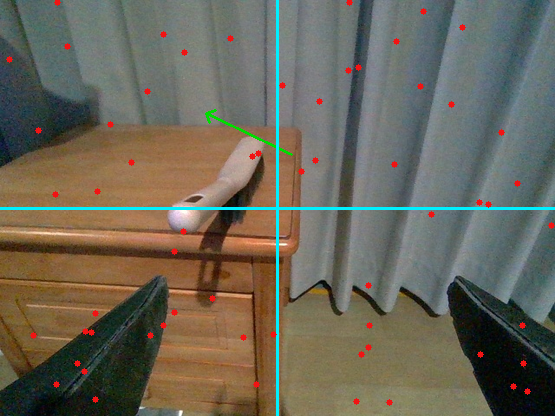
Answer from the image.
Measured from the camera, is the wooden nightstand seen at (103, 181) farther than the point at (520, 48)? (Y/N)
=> N.
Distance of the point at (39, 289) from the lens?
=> About 48 cm.
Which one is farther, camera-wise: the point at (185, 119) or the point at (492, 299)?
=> That's the point at (185, 119).
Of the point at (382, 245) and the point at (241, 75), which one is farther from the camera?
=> The point at (382, 245) is farther.
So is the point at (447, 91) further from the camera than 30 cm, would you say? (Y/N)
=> Y.
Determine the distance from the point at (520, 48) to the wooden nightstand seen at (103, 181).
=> approx 76 cm
